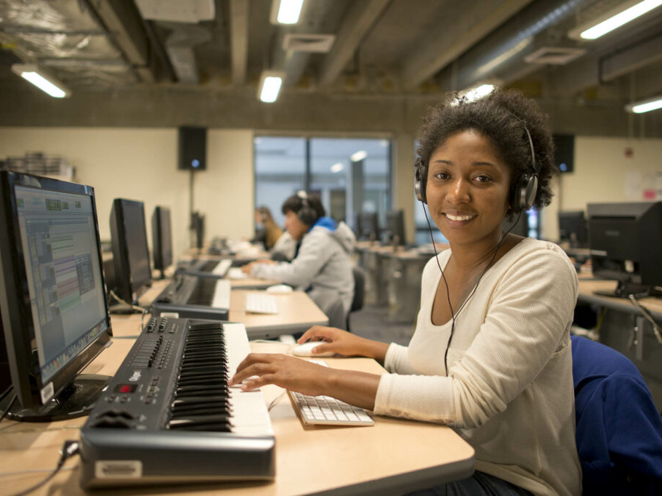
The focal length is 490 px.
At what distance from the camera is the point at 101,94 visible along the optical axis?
737 centimetres

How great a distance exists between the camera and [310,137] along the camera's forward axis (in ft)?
26.6

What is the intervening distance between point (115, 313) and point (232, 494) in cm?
154

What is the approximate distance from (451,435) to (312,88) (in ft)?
24.7

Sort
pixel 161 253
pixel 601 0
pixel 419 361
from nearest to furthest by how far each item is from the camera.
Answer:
pixel 419 361 < pixel 161 253 < pixel 601 0

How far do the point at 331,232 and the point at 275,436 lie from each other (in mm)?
2561

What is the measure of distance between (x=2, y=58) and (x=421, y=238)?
6994mm

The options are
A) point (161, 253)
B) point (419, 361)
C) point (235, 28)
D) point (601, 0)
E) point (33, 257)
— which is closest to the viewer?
point (33, 257)

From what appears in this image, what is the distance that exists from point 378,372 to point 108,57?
575 centimetres

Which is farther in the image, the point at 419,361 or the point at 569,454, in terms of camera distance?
the point at 419,361

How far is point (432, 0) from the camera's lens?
544cm

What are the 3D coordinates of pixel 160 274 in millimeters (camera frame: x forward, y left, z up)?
(3315, 1147, -181)

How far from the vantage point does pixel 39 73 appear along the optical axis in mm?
5048

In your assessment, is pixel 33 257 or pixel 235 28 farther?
pixel 235 28

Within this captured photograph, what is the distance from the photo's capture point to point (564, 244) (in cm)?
625

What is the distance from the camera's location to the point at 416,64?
7.26 metres

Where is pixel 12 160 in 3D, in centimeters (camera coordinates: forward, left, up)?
(682, 441, 121)

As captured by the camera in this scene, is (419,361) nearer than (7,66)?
Yes

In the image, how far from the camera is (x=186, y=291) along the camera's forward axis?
2.18 metres

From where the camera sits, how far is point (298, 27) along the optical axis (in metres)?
4.97

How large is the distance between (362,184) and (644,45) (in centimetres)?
465

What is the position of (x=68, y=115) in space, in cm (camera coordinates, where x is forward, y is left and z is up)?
(727, 388, 195)

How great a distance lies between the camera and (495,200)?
3.61 ft
